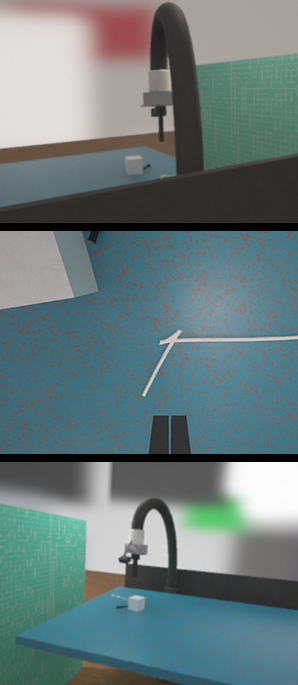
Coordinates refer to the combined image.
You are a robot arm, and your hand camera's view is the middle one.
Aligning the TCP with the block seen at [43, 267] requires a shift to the left.
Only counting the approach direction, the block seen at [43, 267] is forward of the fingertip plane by 6.8 cm.
